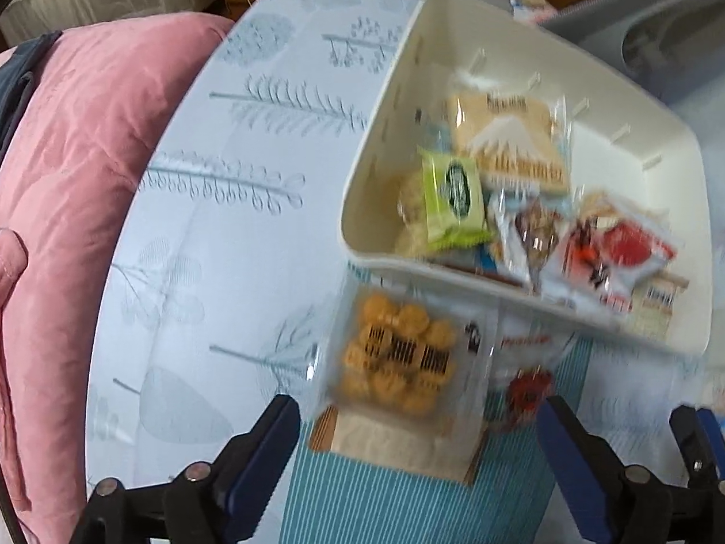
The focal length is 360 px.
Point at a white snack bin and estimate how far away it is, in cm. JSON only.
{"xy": [632, 149], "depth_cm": 33.1}
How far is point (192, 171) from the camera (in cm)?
24.6
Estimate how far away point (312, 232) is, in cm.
26.5
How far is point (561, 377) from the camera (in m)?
0.30
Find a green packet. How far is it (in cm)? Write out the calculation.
Pixel: (456, 217)
Opposite edges: (424, 200), (482, 194)
Size in the image = √((482 - 424)² + (200 - 194)²) = 58 px
Physical size ≈ 4.1 cm
Depth = focal length · physical size / size in the image = 360 · 4.1 / 58 = 25.4 cm
